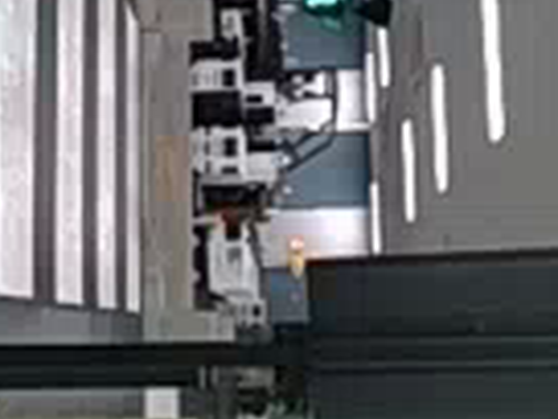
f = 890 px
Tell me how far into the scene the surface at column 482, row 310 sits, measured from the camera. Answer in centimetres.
167.3 cm
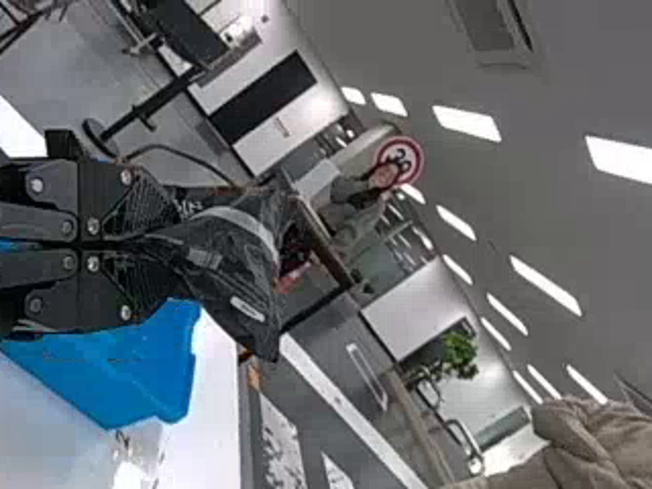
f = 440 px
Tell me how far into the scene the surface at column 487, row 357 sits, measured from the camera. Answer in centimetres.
724.8 cm
